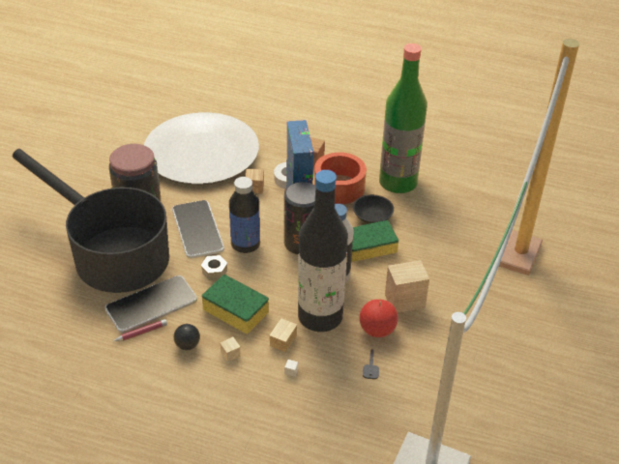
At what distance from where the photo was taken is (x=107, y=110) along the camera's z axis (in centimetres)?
198.9

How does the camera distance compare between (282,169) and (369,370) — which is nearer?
(369,370)

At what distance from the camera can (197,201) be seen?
1.768 metres

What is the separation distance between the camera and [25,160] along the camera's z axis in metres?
1.673

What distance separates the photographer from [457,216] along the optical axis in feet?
5.788

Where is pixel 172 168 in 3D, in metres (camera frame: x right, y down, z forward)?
(-0.268, -0.124, 1.837)

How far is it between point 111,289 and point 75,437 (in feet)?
0.966

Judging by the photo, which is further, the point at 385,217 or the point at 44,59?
the point at 44,59

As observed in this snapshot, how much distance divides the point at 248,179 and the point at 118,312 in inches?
12.33

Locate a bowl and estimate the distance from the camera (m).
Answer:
[372,208], 1.769 m

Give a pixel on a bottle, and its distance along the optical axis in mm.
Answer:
[322,260], 1434 mm

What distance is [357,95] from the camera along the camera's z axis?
204.9cm

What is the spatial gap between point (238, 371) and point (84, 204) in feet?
1.377

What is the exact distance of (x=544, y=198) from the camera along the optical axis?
1.806 m

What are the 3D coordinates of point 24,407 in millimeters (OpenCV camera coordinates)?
(-433, 267, 1425)

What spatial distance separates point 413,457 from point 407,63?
2.241 ft

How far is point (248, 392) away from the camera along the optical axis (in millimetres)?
1453

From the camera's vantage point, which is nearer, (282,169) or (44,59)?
(282,169)

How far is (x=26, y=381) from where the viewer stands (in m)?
1.461
